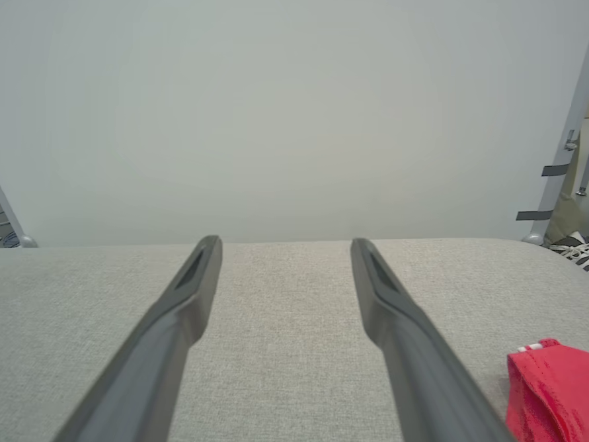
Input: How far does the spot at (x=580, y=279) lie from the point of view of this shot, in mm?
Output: 393
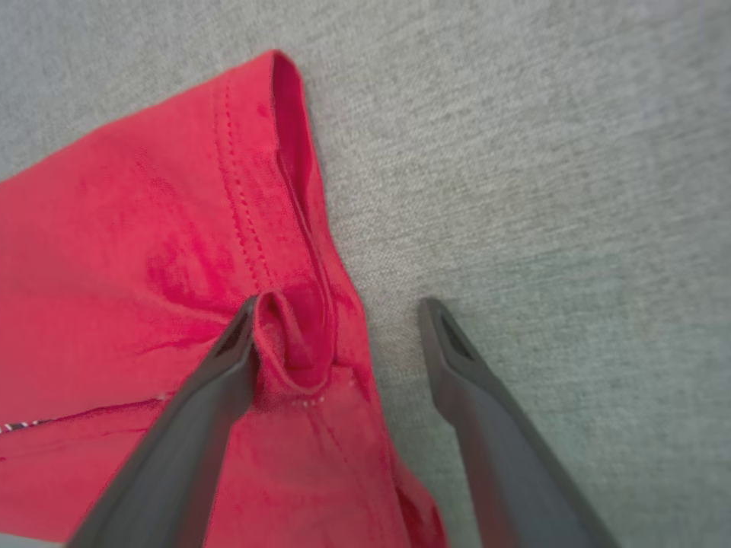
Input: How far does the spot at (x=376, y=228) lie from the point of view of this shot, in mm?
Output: 100
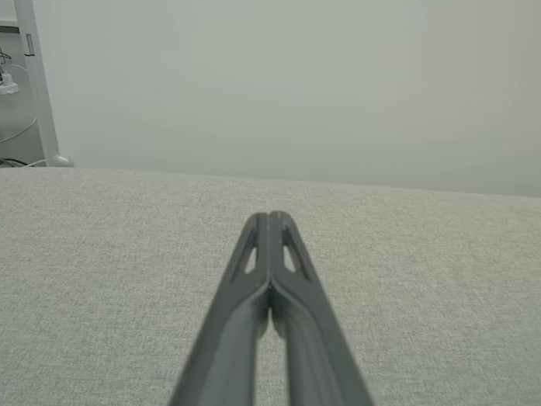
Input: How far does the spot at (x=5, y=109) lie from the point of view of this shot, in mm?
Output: 1474
